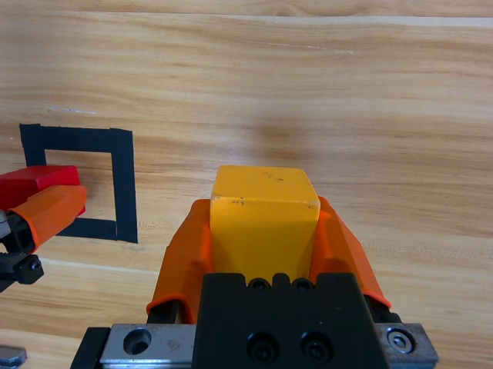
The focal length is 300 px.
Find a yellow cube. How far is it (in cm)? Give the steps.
Position in the image: (264, 207)
Opposite edges: (210, 222), (315, 227)
Size in the image = √((315 − 210)² + (227 − 222)²) = 105 px
Real size ≈ 4.1 cm
Depth = focal length × real size / size in the image = 300 × 4.1 / 105 = 11.7 cm
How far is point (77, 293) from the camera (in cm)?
30.0
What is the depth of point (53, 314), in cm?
31.2
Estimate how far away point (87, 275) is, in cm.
29.3
